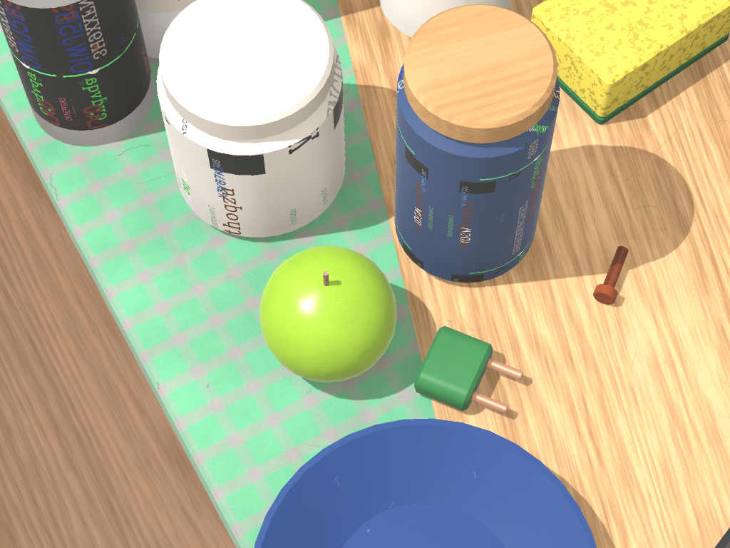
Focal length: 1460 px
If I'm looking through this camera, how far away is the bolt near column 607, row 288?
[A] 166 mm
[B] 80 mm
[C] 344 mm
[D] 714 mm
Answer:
D
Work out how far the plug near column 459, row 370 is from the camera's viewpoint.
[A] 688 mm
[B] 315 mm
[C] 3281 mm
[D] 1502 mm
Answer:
A
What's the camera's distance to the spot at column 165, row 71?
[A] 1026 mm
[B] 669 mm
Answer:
B
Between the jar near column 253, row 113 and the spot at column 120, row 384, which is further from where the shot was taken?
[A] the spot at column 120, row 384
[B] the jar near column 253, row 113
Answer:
A
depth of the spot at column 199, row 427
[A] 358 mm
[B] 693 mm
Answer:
B
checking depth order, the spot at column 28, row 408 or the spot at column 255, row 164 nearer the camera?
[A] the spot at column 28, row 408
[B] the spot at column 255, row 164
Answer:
B
